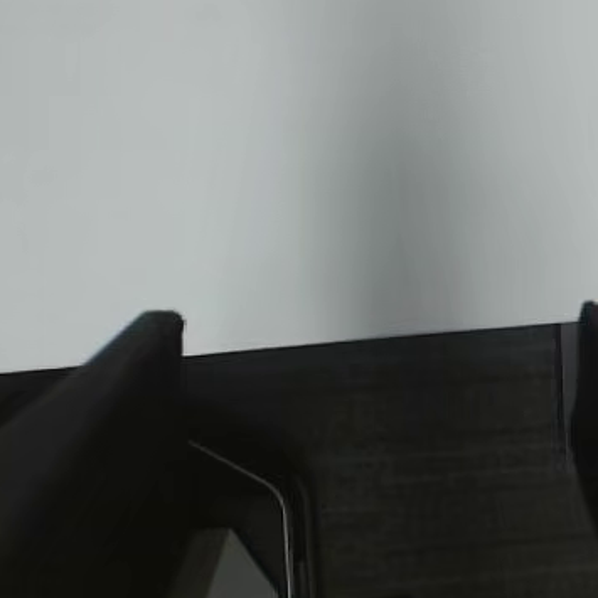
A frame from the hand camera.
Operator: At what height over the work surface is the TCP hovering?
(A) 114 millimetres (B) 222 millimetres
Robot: B
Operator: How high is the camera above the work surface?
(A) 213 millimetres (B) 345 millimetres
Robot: B
